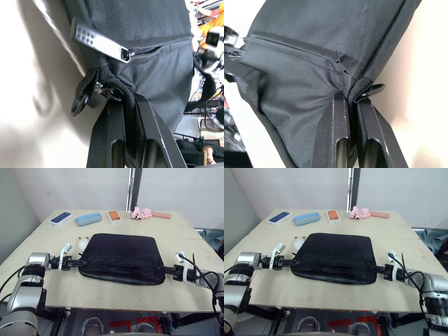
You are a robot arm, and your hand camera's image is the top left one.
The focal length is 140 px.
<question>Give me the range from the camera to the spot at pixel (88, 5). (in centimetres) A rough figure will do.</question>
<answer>8</answer>
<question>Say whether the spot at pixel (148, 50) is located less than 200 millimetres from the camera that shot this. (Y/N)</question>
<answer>Y.</answer>
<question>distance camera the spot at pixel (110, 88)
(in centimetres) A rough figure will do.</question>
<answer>7</answer>
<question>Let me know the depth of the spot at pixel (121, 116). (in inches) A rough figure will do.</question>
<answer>3</answer>
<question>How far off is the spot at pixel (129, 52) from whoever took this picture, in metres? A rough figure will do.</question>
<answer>0.09</answer>
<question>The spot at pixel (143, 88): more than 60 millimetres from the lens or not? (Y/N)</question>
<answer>Y.</answer>
